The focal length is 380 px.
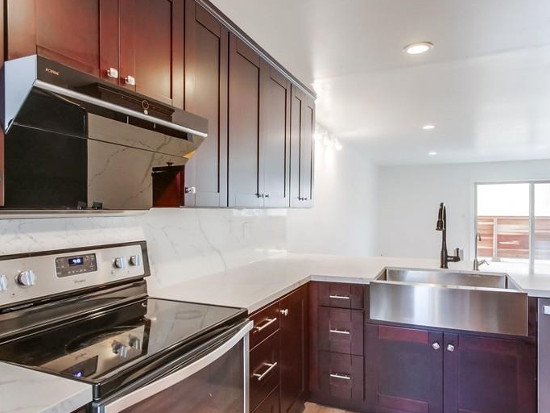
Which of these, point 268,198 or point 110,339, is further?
point 268,198

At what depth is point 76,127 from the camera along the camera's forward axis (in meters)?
1.22

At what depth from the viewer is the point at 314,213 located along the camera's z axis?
4.27 meters

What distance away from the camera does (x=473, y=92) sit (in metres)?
3.14

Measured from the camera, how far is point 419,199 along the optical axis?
7.95 m

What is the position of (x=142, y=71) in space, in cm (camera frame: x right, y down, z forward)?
(-50, -51, 148)

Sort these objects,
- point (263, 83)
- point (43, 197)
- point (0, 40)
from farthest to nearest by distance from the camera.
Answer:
1. point (263, 83)
2. point (43, 197)
3. point (0, 40)

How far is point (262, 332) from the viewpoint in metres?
1.79

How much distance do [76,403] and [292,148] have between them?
2286mm

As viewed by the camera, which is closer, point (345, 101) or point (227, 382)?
point (227, 382)

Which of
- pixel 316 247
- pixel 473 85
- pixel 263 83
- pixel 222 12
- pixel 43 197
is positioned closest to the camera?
pixel 43 197

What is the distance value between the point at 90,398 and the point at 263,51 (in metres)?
2.07

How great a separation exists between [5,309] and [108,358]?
42cm

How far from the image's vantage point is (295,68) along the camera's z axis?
2.68 m

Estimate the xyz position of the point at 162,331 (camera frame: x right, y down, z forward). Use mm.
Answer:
(-382, 428, 1295)

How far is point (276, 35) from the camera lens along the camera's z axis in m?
2.18

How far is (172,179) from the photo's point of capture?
1.71 metres

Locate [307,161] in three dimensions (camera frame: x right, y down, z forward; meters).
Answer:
(0.28, -0.37, 3.20)

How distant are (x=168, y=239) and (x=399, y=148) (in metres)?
4.75

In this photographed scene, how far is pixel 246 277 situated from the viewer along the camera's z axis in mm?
2285

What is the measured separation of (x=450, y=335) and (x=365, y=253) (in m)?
5.14

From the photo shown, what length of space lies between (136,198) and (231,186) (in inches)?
23.4
